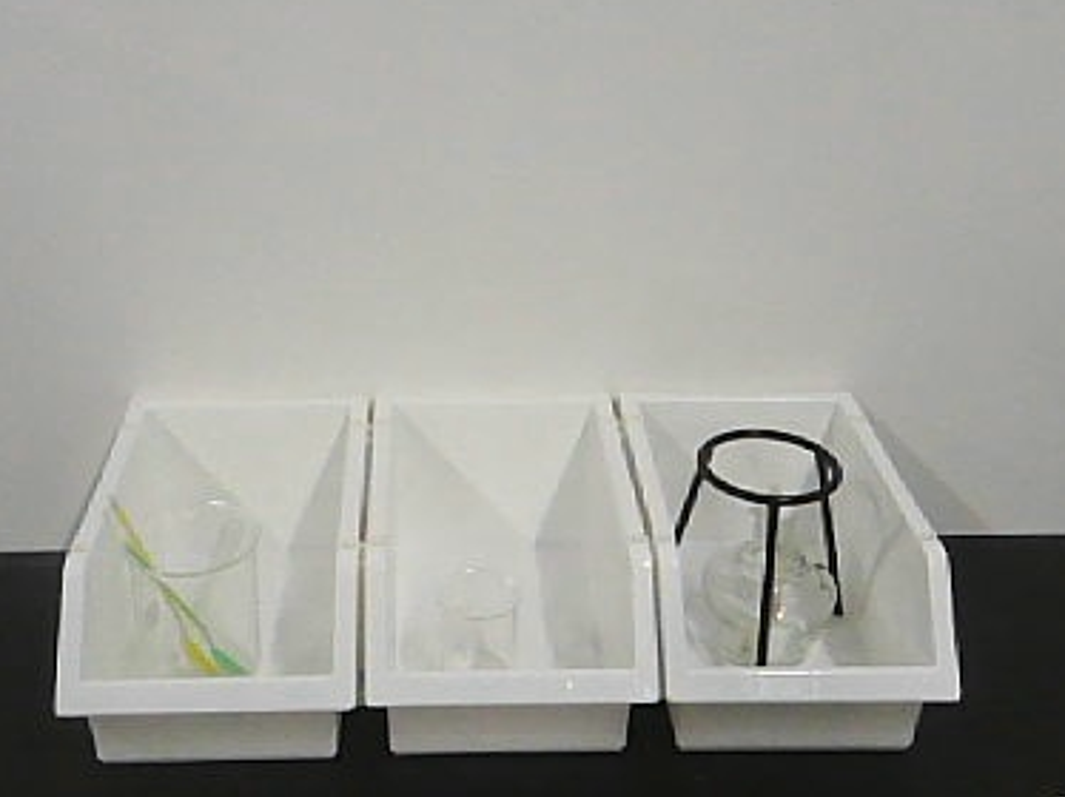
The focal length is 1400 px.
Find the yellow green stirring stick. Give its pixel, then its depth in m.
(195, 639), 0.836 m
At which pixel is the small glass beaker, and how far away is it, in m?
(482, 599), 0.882 m
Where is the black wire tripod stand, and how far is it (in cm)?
(815, 496), 93.5 cm
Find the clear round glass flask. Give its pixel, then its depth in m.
(724, 621), 0.840 m
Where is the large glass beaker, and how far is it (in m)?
(186, 565), 0.921 m
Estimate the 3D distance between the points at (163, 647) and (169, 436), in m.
0.14
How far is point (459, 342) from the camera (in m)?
0.90
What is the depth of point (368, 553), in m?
0.76
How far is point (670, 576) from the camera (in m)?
0.74
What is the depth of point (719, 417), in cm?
90.8
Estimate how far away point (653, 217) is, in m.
0.87
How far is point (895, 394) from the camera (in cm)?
92.3
